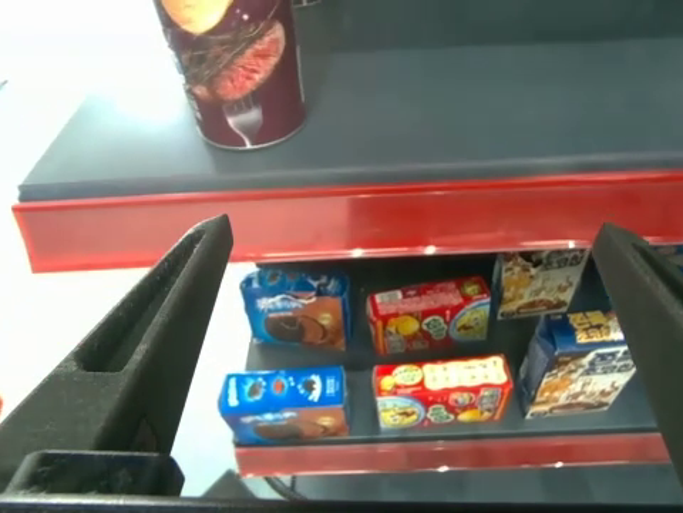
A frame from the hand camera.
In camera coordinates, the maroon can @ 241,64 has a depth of 0.233 metres.
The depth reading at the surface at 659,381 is 0.091 metres.
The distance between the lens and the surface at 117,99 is 0.315 metres.
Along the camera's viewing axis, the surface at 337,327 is 0.600 metres out.
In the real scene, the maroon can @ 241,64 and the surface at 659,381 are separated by 0.219 metres, point to point.
